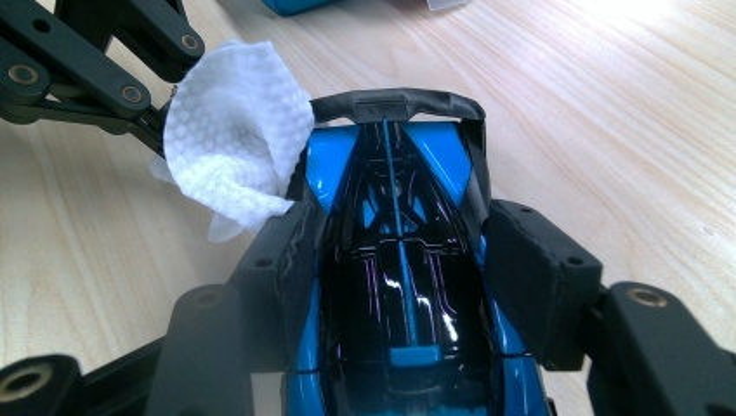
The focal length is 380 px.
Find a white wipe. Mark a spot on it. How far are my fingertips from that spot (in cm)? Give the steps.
Where the fingertips would meet: pixel (397, 229), depth: about 11.2 cm
White wipe: pixel (242, 118), depth: about 11.7 cm
Forward = object depth - fingertip depth = 11.7 - 11.2 = 0.5 cm
Right of the fingertips: about -4.8 cm
Down from the fingertips: about -3.4 cm
Straight-line distance = sqrt(forward^2 + right^2 + down^2) = sqrt(0.5^2 + (-4.8)^2 + (-3.4)^2) = 5.9 cm
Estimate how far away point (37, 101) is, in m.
0.092
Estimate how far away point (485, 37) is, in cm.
19.8
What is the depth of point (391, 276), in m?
0.081
